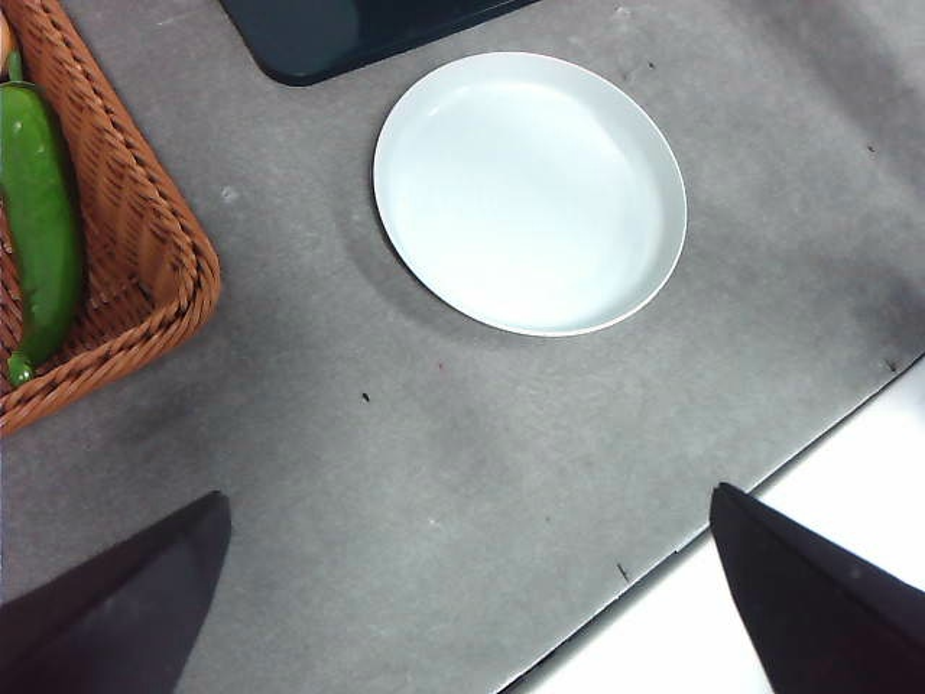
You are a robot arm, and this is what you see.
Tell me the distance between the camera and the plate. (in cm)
39.7 centimetres
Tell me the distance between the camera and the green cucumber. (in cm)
30.5 centimetres
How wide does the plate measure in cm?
18.8 centimetres
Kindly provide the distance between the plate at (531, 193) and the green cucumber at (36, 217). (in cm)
25.6 centimetres
